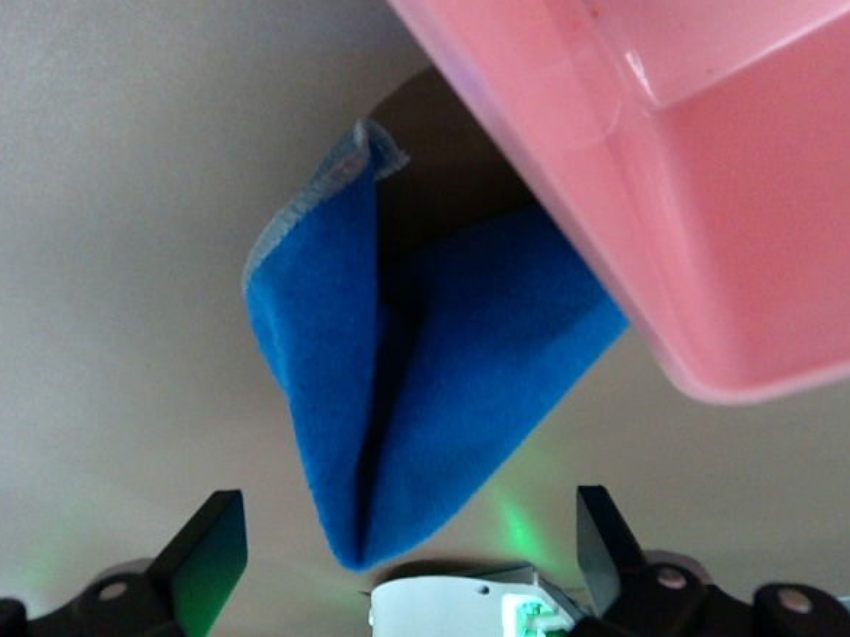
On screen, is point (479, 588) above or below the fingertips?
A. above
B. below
B.
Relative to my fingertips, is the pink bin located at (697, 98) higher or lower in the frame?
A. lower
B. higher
B.
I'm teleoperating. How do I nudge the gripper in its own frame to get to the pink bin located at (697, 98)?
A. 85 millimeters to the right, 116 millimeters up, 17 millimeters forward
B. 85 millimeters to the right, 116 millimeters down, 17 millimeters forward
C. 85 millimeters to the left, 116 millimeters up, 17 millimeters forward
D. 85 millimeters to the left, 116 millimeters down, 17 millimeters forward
A.
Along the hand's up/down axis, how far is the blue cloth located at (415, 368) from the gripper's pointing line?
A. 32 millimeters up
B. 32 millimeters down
A.
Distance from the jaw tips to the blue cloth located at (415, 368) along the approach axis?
22 millimeters
